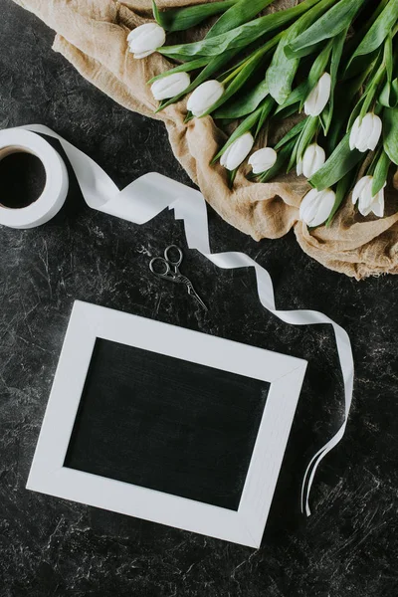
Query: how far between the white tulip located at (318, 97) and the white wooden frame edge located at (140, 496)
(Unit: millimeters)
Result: 567 millimeters.
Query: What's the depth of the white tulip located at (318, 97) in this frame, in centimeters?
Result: 119.7 centimeters.
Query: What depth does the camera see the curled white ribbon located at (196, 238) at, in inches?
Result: 53.1 inches.
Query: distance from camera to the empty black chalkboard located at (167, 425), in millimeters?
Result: 1362 millimeters.
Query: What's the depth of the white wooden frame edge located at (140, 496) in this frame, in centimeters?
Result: 135.0 centimeters.
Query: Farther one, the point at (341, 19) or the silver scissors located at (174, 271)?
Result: The silver scissors located at (174, 271).
